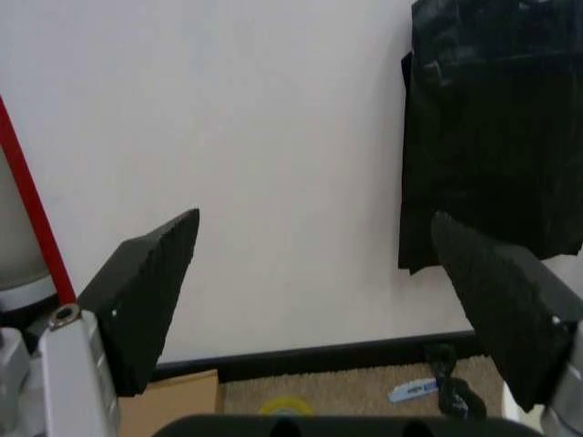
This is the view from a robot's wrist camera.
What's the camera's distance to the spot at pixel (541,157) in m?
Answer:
0.455 m
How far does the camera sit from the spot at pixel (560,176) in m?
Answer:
0.466 m
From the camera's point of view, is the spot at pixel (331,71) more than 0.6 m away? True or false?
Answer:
False
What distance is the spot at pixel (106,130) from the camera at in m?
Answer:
0.469 m
